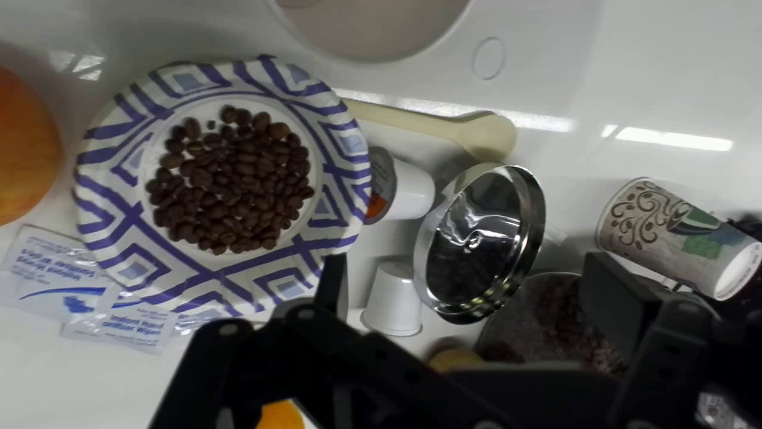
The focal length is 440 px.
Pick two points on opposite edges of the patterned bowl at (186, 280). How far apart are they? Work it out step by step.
Physical size ≈ 14.9 cm
Edge pixels: (75, 201), (369, 175)
Apparent size = √((369 − 75)² + (201 − 175)²) = 295 px
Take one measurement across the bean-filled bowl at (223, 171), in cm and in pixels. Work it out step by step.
Physical size ≈ 14.8 cm
Edge pixels: (75, 200), (369, 176)
Apparent size = √((369 − 75)² + (200 − 176)²) = 295 px
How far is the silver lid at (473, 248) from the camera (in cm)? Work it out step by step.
Physical size ≈ 13.1 cm
Edge pixels: (433, 309), (527, 170)
Apparent size = √((527 − 433)² + (309 − 170)²) = 168 px
Distance = focal length × physical size ÷ apparent size = 440 × 13.1 ÷ 168 = 34.3 cm
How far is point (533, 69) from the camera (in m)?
0.326
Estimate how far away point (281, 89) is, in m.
0.218
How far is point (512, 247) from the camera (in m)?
0.374
